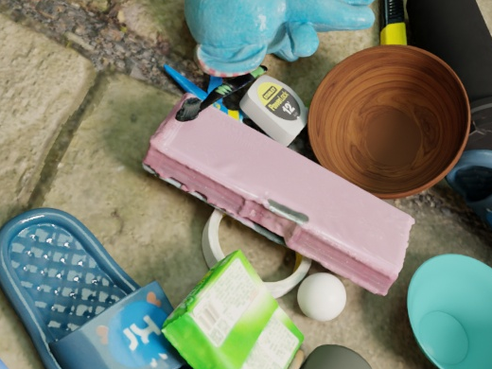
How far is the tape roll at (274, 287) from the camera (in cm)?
73.2
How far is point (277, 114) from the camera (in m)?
0.802
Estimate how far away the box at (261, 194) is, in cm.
73.5
